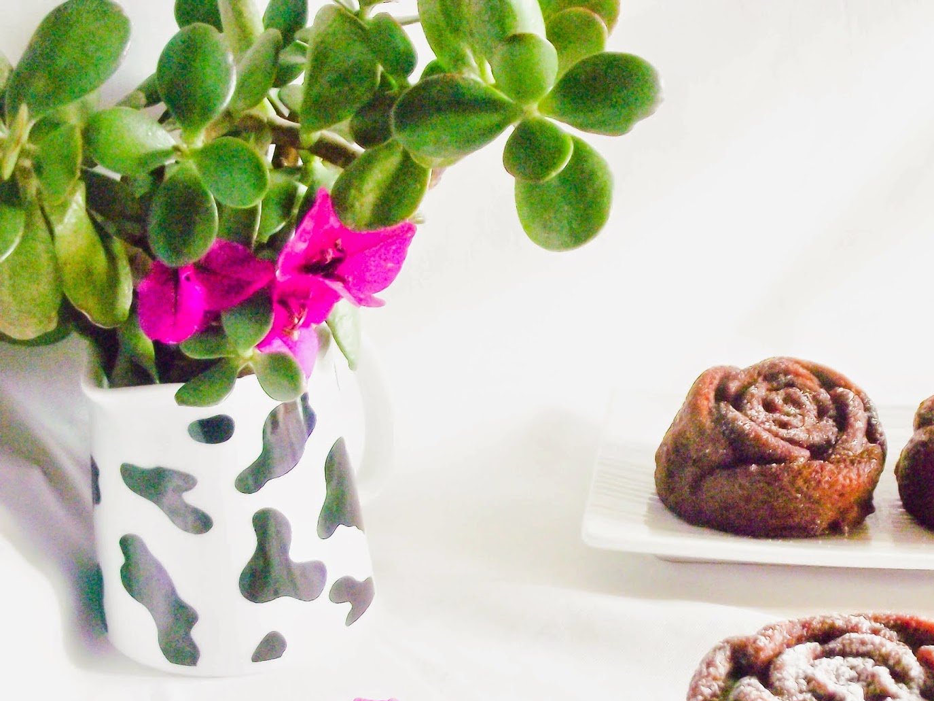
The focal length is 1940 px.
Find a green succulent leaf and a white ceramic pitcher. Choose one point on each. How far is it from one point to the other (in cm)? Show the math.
Green succulent leaf: pixel (90, 263), depth ≈ 54.9 cm
White ceramic pitcher: pixel (235, 518), depth ≈ 60.8 cm
Difference in the image plane ≈ 7.8 cm
Depth difference = 60.8 - 54.9 = 5.9 cm
Distance = √(difference in the image plane² + depth difference²) = √(7.8² + 5.9²) = 9.8 cm
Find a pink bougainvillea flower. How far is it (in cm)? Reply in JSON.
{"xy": [198, 290], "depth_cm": 55.4}
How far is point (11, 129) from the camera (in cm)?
52.1
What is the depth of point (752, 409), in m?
0.721
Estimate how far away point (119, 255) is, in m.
0.556
